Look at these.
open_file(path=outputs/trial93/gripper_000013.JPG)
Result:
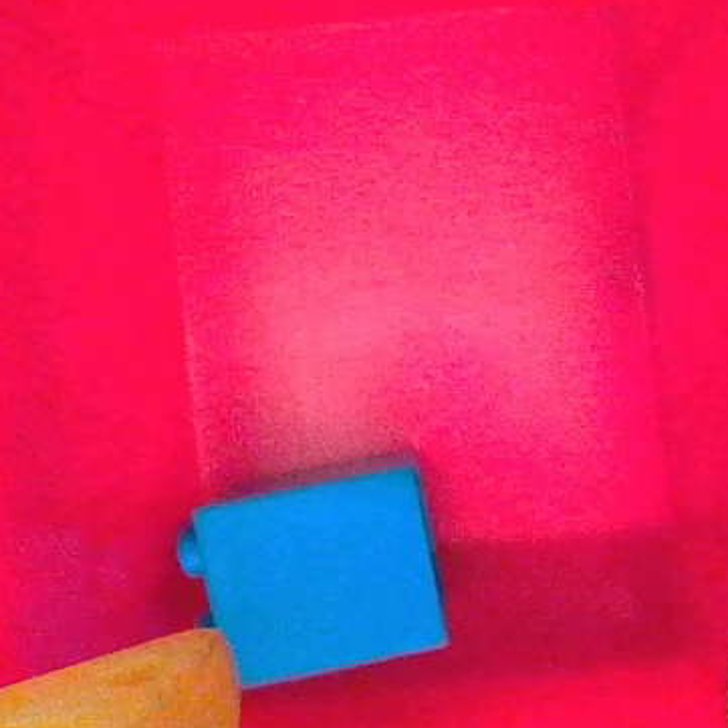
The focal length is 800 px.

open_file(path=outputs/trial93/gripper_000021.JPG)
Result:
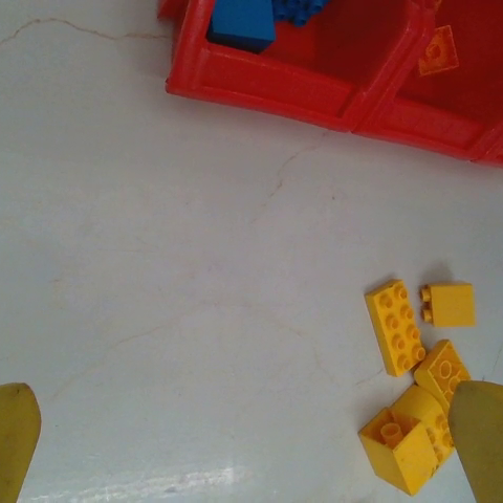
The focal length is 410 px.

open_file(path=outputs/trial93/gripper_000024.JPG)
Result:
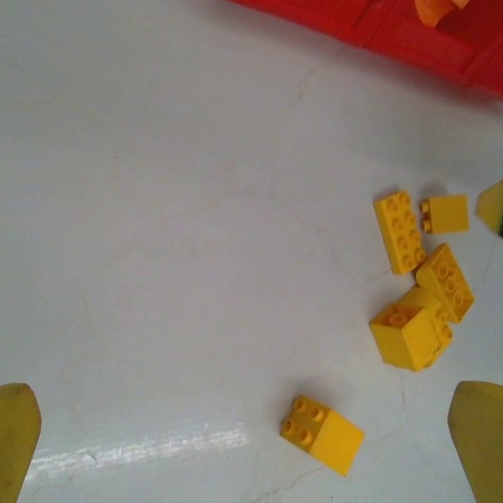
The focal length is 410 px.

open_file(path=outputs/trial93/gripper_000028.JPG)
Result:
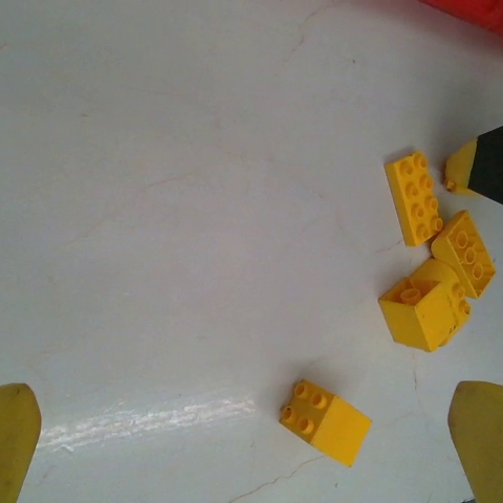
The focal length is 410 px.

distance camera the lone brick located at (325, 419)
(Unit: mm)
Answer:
234 millimeters.
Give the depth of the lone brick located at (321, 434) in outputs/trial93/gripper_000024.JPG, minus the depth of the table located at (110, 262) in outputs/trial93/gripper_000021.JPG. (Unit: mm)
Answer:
42 millimeters.
